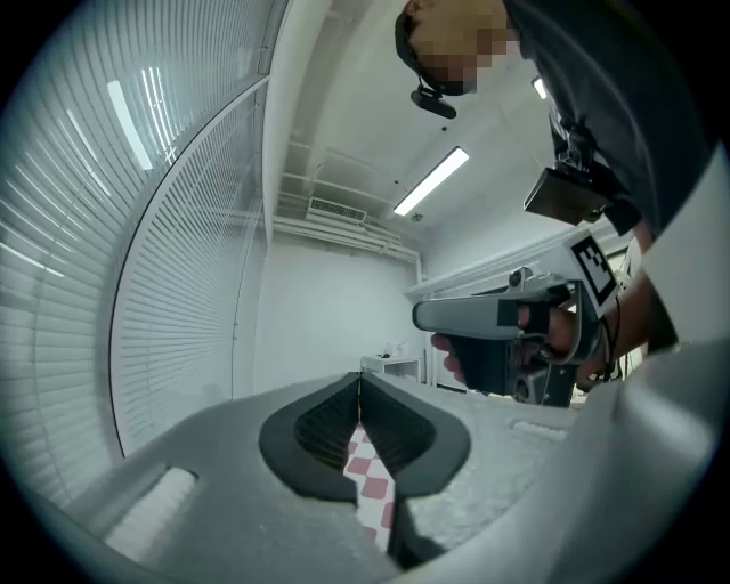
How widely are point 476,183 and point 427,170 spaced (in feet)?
2.83

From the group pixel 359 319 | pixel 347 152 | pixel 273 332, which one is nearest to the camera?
pixel 347 152

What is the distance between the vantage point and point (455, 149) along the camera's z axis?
4.331 feet

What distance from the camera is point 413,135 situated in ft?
5.48

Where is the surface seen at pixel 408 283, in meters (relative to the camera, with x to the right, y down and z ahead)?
(1.086, -0.195, 3.870)

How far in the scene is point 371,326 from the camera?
10.357ft

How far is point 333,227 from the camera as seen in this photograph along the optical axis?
2.70 m

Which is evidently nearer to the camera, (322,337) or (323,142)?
(323,142)

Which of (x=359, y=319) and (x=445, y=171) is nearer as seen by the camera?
(x=445, y=171)

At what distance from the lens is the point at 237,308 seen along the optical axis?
3.958 ft

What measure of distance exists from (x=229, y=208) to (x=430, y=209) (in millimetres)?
3122

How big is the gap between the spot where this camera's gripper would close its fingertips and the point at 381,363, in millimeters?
2608

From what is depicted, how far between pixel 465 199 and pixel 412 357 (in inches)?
116.44

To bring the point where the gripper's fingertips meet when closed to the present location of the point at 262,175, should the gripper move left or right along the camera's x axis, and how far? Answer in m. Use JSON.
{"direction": "left", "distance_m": 0.841}

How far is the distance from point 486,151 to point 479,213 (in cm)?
110.2

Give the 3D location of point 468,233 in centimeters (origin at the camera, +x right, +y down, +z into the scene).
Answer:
(193.4, -106.8, 274.5)

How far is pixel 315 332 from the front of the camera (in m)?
2.65

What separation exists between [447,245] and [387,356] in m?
2.41

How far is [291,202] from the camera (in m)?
2.58

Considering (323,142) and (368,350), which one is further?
(368,350)

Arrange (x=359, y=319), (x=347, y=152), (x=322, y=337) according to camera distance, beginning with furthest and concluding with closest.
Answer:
(x=359, y=319), (x=322, y=337), (x=347, y=152)

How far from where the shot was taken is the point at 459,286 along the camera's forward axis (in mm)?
2961

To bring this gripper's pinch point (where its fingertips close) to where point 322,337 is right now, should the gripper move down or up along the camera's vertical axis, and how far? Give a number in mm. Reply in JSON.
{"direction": "down", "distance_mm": 679}

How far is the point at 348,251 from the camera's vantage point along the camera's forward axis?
3.33 meters

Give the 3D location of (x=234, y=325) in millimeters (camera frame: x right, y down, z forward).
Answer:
(-982, 261, 1139)

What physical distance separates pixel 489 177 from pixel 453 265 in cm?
165.1

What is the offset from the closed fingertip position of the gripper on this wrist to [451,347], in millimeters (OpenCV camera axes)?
(68, -6, 22)
